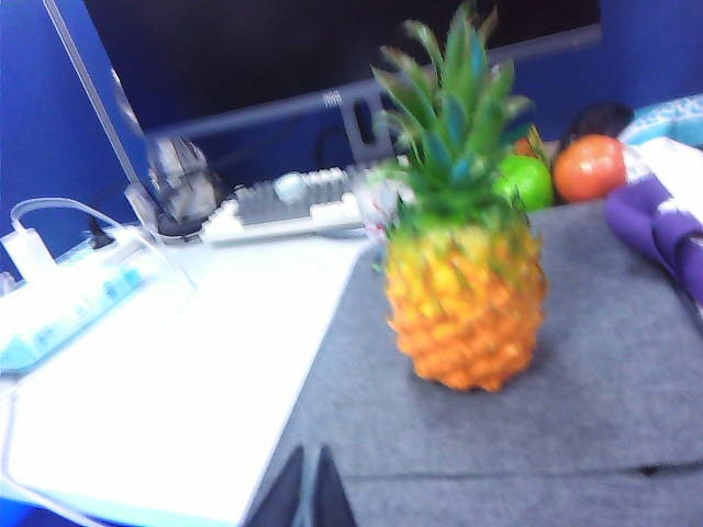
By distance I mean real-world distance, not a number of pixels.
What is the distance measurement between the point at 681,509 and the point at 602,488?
0.111ft

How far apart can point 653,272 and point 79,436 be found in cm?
48.8

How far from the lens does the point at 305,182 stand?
2.537ft

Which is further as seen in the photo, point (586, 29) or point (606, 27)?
point (606, 27)

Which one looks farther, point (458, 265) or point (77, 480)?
point (77, 480)

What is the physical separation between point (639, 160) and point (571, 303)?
0.156 metres

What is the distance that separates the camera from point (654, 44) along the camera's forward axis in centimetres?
60.5

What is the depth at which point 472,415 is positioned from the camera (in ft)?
1.018

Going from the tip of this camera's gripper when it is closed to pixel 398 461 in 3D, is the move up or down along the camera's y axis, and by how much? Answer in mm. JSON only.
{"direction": "down", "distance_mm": 80}

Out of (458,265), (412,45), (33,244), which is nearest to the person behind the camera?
(458,265)

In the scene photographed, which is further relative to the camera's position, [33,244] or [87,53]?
[87,53]

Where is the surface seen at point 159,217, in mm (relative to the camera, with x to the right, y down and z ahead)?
(-351, -78, 887)

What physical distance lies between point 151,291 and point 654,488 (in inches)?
24.65

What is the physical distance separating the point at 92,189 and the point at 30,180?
12.1cm

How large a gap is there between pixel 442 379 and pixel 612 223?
190 millimetres

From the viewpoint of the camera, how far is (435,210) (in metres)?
0.296

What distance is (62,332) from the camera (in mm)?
602

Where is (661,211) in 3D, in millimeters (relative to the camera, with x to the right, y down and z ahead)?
(224, -37, 370)

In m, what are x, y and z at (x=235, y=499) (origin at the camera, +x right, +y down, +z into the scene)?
(-0.080, 0.155, 0.328)

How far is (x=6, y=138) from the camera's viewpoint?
0.799 meters

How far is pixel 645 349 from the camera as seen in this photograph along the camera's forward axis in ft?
1.034

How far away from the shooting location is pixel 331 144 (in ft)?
2.734

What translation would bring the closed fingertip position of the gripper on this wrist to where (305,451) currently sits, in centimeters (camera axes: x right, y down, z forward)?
(-2.5, 8.6, 22.8)

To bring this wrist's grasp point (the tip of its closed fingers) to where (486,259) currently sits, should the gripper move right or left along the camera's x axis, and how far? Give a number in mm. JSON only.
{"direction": "right", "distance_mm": 81}

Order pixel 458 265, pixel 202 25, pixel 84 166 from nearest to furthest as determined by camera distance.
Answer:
1. pixel 458 265
2. pixel 202 25
3. pixel 84 166

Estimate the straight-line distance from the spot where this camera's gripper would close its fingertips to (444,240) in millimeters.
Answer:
206

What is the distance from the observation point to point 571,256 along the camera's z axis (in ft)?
1.413
